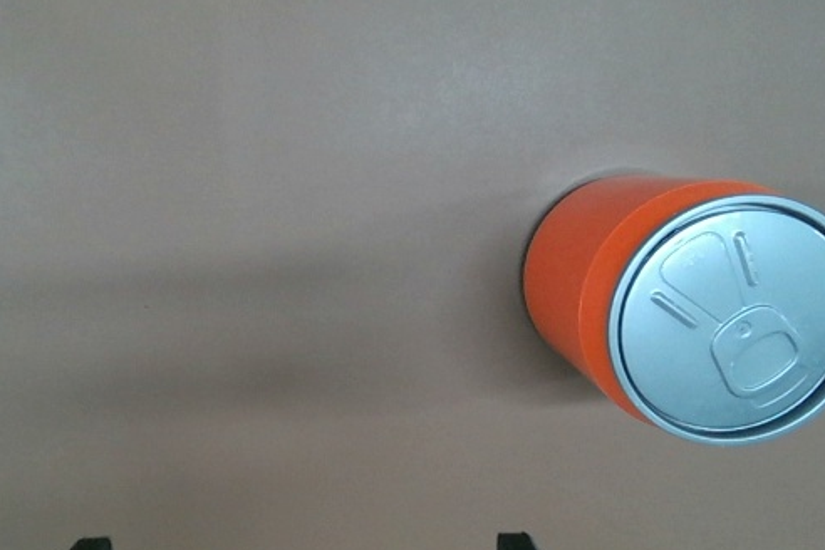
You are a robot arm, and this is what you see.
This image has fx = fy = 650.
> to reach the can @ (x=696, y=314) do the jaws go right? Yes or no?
Yes
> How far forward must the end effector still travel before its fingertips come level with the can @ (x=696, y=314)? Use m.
Approximately 0.251m
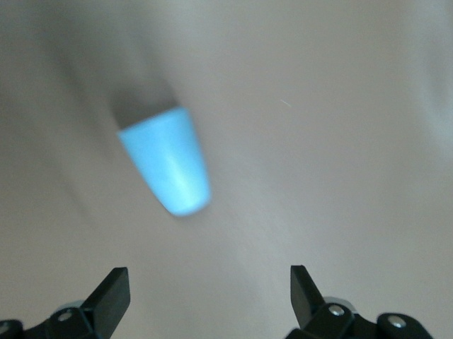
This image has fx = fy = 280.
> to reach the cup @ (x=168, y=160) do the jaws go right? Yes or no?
No
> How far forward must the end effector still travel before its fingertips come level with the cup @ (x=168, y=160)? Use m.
Approximately 0.127m
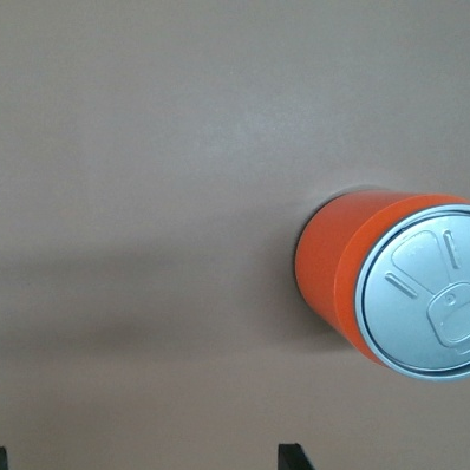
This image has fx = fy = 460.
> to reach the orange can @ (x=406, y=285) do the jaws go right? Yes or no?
Yes
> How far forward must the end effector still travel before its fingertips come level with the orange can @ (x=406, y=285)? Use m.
Approximately 0.251m
